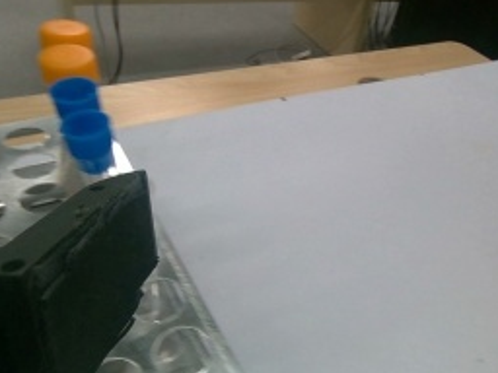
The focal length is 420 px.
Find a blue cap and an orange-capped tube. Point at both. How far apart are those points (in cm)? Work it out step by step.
Blue cap: at (84, 125), depth ≈ 14.6 cm
Orange-capped tube: at (69, 61), depth ≈ 17.0 cm
Gap across the image ≈ 3.5 cm
Depth gap = 17.0 − 14.6 = 2.4 cm
Distance = √(gap across the image² + depth gap²) = √(3.5² + 2.4²) = 4.2 cm
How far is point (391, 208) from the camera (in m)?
0.328
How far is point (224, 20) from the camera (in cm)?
224.1
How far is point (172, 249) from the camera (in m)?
0.176
